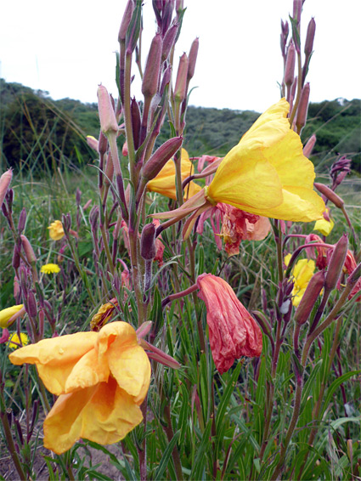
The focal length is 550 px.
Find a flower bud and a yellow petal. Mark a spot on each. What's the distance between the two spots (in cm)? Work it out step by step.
Flower bud: pixel (152, 68), depth ≈ 19.8 cm
Yellow petal: pixel (269, 172), depth ≈ 18.9 cm
Difference across the image ≈ 5.6 cm
Depth difference = 19.8 - 18.9 = 0.9 cm
Straight-line distance = √(difference across the image² + depth difference²) = √(5.6² + 0.9²) = 5.7 cm
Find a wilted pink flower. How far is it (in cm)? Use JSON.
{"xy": [228, 323], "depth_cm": 20.2}
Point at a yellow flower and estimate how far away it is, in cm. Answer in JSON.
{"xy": [91, 383], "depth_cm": 16.9}
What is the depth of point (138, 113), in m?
0.200
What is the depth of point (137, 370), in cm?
17.2
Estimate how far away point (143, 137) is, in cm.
20.1
